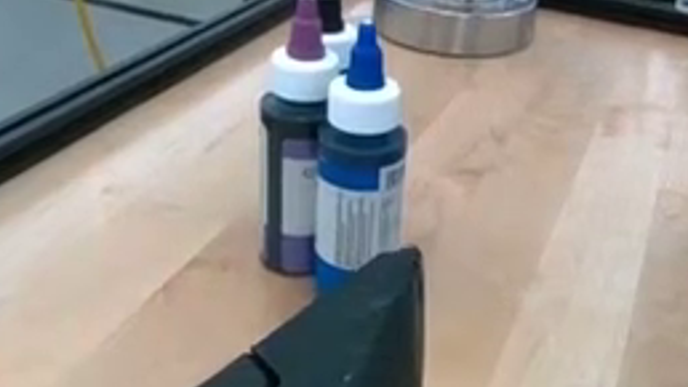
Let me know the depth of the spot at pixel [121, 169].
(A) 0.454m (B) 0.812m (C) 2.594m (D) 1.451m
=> A
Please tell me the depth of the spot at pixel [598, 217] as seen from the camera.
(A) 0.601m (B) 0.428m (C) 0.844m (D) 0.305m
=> B
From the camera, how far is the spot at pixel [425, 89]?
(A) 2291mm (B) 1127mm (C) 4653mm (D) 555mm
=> D
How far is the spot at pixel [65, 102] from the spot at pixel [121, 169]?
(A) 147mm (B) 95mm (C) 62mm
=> C
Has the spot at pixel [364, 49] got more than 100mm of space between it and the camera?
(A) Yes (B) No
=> A
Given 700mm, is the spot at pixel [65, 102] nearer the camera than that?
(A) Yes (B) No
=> A
